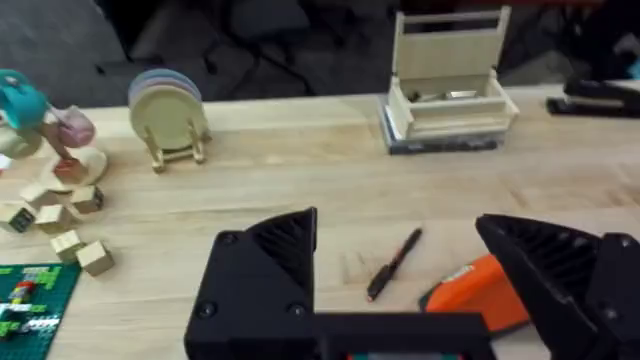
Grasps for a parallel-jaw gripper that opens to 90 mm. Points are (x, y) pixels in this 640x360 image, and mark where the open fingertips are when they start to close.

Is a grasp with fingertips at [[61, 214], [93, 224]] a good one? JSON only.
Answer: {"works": false, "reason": "finger_hits_object"}

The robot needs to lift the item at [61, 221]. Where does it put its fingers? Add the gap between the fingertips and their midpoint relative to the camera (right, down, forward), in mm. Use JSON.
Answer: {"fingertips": [[33, 228], [80, 214]], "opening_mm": 65, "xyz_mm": [-386, 56, 541]}

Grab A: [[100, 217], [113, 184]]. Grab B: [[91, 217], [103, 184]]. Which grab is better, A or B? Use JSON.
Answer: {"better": "B", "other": "slips"}

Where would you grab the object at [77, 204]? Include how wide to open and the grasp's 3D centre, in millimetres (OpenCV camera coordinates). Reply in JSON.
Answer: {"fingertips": [[86, 218], [99, 185]], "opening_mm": 65, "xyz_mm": [-349, 27, 567]}

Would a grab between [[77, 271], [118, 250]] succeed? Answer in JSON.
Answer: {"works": true}

